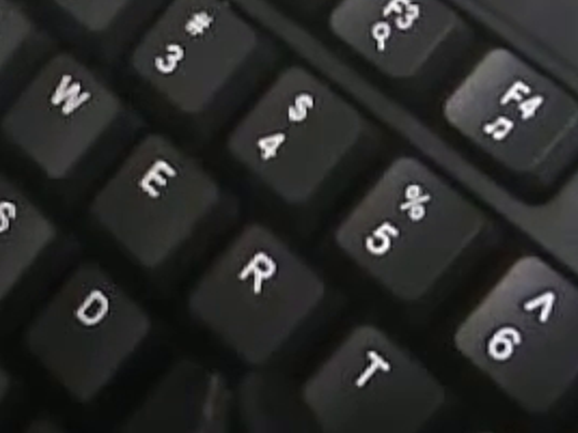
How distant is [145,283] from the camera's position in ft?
0.47

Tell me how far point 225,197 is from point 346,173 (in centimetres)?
1.7

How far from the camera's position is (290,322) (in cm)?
13.6

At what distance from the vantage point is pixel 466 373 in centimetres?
13.2

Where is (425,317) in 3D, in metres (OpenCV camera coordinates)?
(0.017, 0.013, 0.134)

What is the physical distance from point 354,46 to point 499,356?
1.71 inches

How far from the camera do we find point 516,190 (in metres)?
0.13

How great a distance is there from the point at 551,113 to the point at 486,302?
2.4 cm

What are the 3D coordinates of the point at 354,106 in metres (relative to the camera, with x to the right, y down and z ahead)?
(0.009, -0.015, 0.141)

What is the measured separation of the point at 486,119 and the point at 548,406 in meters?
0.04

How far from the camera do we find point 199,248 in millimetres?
141

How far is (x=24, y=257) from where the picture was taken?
14.7 cm

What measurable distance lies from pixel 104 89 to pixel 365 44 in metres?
0.04

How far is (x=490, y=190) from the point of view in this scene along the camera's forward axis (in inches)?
5.35

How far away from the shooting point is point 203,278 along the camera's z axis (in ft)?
0.46

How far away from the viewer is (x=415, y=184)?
0.14 meters

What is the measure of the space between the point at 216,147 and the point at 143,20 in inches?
0.87

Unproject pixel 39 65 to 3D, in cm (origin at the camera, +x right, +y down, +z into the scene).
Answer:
(-3.6, -2.2, 15.2)
